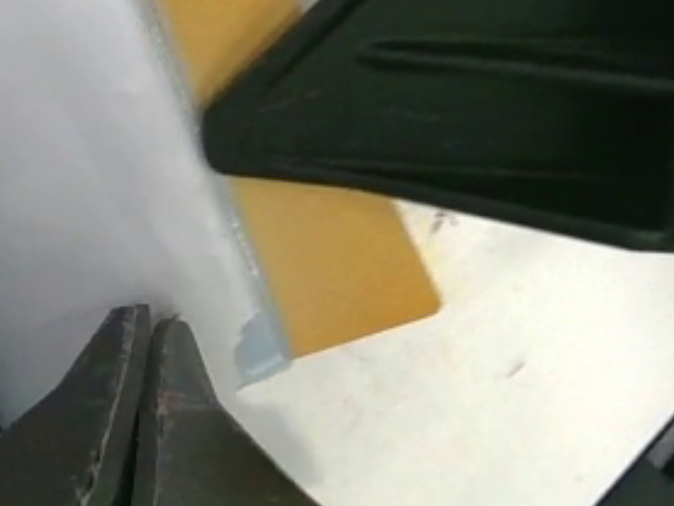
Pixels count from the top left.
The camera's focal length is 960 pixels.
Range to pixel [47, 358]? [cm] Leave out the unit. 16.5
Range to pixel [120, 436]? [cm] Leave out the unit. 9.4
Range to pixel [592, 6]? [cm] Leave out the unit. 14.0
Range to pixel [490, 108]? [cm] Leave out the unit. 15.1
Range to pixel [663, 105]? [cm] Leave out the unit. 14.1
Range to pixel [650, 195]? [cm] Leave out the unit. 14.5
